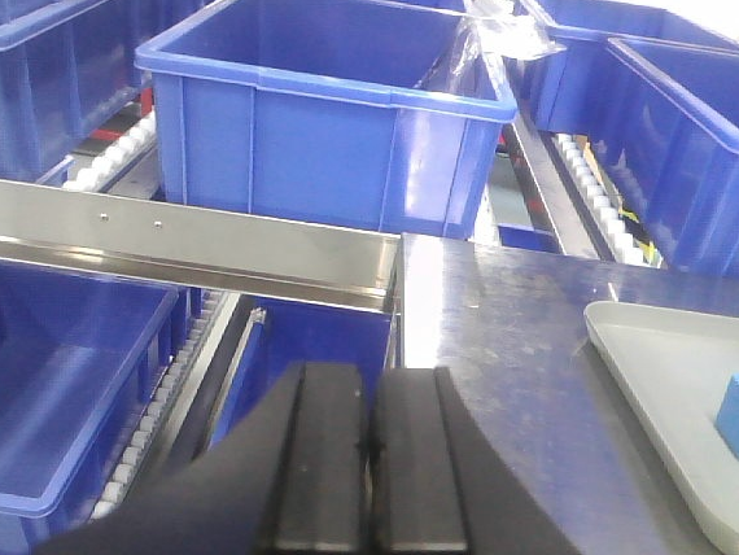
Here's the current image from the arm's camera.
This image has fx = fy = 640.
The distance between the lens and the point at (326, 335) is 48.8 inches.
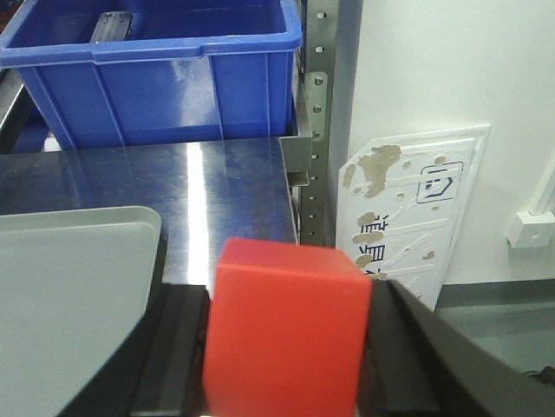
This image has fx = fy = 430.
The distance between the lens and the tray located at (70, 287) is 15.8 inches.
